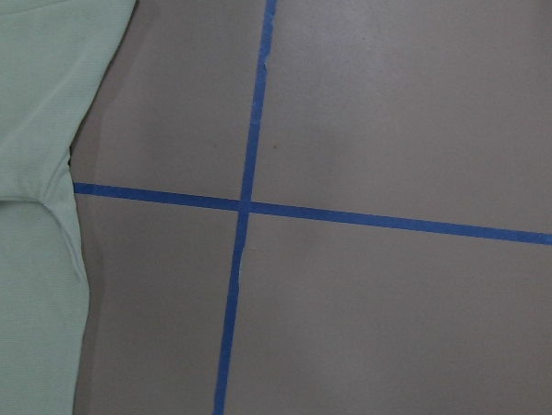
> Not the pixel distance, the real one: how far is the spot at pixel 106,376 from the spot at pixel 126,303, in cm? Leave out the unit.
6.6
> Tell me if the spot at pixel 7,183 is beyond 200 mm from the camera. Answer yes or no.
yes
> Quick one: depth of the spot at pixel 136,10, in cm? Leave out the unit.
39.7
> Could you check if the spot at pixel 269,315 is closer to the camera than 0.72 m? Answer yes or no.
yes
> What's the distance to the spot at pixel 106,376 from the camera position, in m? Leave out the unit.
0.379
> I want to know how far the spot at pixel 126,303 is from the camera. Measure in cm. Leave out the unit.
38.3
